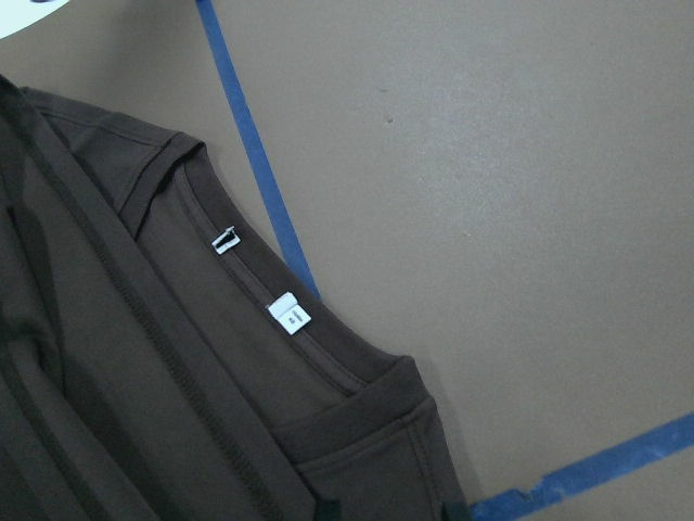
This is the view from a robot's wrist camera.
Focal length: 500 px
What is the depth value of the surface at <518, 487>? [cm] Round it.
19 cm
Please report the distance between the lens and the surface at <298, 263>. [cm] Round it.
25 cm
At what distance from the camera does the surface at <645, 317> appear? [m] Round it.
0.21 m
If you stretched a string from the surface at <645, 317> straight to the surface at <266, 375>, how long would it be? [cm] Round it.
16 cm
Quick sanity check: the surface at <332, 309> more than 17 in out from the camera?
no
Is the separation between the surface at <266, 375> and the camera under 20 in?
yes
